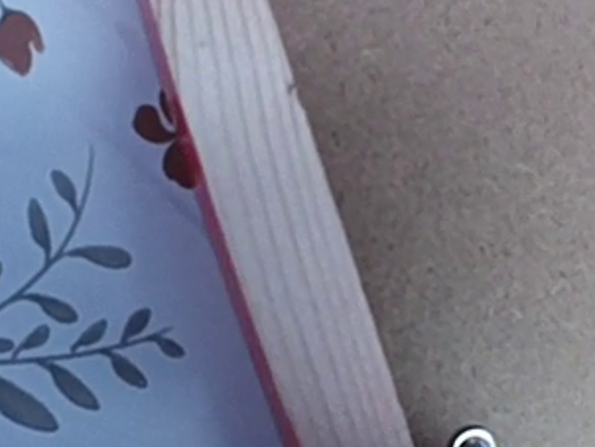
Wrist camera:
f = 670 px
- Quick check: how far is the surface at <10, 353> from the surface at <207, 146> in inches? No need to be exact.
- About 2 inches, straight-line.
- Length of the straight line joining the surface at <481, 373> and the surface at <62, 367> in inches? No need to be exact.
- Around 3 inches.
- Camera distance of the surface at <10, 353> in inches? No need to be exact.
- 4 inches or so.
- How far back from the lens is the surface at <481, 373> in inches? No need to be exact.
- It's about 4 inches away.
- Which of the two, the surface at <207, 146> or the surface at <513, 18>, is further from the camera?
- I think the surface at <513, 18>.
